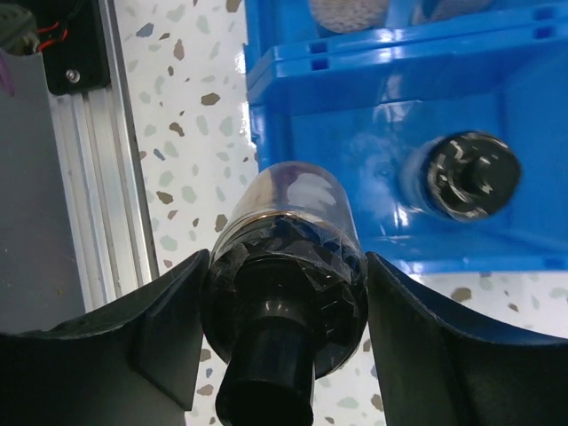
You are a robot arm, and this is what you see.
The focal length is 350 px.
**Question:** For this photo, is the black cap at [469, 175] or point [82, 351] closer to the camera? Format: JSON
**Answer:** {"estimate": "point [82, 351]"}

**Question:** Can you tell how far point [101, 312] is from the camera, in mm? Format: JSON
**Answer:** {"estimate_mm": 85}

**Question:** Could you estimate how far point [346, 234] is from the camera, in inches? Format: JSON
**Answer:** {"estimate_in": 5.3}

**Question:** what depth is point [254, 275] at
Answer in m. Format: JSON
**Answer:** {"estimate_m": 0.114}

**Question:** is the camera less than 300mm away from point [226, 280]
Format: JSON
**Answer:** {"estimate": true}

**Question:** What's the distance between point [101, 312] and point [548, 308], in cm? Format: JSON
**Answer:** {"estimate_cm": 37.4}

